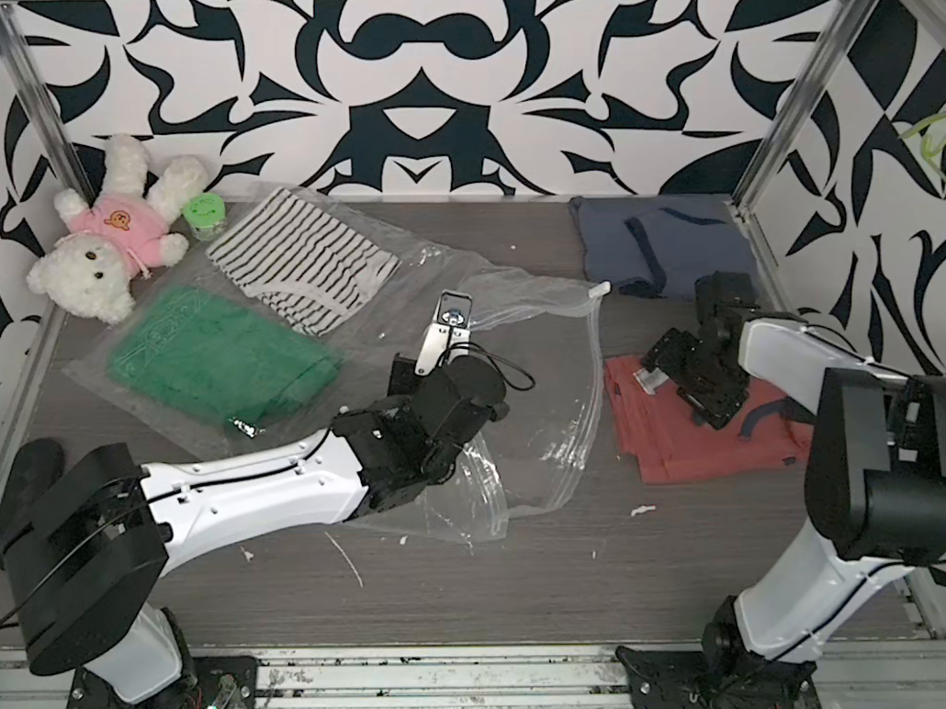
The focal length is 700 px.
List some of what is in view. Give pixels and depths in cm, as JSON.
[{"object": "striped white black garment", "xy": [319, 271], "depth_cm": 111.5}]
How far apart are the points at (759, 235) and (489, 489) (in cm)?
78.8
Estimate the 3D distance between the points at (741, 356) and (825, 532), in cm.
21.9
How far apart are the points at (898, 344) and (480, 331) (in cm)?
56.8
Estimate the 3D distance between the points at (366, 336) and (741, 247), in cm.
64.2
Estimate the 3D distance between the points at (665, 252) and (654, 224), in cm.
5.0
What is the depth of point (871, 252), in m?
0.956
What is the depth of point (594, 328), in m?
0.889
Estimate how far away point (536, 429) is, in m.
0.958
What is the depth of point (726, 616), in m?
0.691
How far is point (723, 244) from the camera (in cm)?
114.2
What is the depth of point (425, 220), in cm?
119.6
